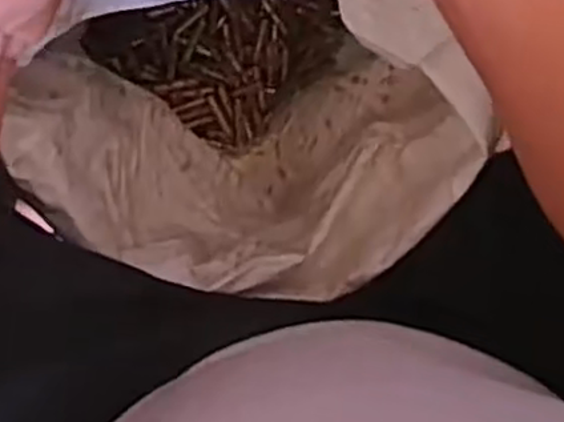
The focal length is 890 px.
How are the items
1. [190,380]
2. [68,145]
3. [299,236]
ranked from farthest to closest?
[299,236] > [68,145] > [190,380]

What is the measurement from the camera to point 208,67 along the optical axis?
0.824 metres

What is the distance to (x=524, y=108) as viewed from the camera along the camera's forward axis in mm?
435

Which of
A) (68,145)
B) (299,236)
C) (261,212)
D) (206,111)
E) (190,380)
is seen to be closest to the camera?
(190,380)

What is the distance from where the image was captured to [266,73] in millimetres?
835

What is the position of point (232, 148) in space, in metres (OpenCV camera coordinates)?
(-0.047, -0.058, 0.831)

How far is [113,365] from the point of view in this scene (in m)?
0.546

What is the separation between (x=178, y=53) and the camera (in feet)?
2.700

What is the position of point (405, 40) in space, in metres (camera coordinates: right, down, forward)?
(0.069, -0.096, 0.508)

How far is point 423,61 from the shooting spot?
0.506 m

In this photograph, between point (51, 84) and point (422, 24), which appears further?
point (51, 84)

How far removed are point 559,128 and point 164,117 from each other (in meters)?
0.319

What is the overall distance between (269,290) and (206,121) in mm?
274

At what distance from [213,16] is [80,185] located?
0.327 meters

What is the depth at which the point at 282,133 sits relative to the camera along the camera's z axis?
80.4cm

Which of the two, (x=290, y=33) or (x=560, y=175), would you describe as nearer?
(x=560, y=175)

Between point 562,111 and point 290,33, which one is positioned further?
point 290,33

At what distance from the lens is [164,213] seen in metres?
0.641

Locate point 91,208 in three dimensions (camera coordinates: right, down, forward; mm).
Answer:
(-119, -2, 554)

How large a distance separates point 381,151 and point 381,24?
0.112 meters

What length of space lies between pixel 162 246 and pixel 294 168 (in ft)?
0.686

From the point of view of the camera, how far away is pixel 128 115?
0.614 meters

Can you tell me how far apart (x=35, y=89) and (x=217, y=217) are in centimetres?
19.5
